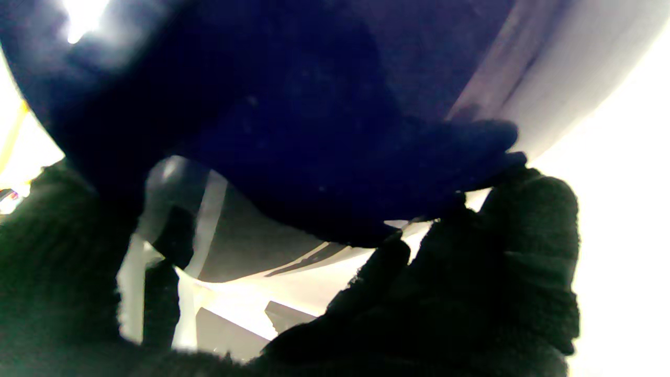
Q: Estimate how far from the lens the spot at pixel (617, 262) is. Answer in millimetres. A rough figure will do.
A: about 155mm
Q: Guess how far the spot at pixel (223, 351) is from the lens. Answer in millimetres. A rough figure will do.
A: about 524mm
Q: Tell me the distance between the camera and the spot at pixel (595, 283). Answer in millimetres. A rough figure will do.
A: about 175mm
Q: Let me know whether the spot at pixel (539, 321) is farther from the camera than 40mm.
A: yes
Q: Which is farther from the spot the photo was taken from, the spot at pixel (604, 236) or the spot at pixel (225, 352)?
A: the spot at pixel (225, 352)
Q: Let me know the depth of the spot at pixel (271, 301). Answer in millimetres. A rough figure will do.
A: about 547mm
